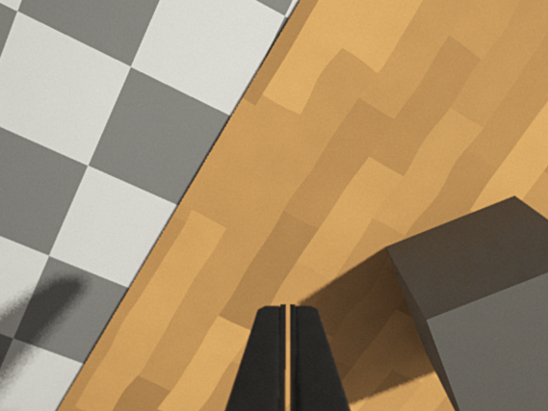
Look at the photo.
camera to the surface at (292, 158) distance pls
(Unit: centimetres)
Around 22 cm.

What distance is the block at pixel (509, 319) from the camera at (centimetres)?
Approximately 18 cm.

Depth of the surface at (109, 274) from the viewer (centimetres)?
It's roughly 24 cm from the lens.

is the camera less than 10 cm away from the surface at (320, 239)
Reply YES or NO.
NO

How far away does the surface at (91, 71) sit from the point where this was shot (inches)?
Close to 8 in.

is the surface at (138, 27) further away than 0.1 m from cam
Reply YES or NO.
YES

